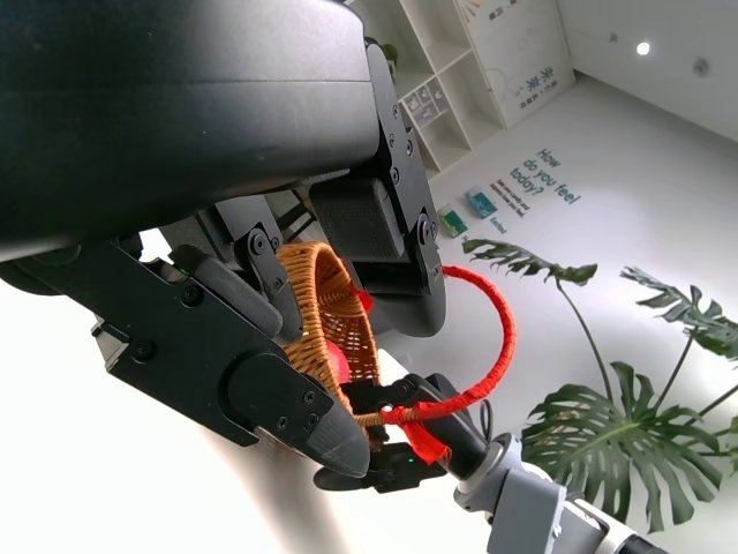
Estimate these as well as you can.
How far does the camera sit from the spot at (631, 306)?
273 cm
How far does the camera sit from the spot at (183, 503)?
25 cm
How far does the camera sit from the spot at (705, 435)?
152 cm
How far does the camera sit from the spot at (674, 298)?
195 cm
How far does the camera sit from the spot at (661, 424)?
148 cm
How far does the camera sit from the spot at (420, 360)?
329 cm
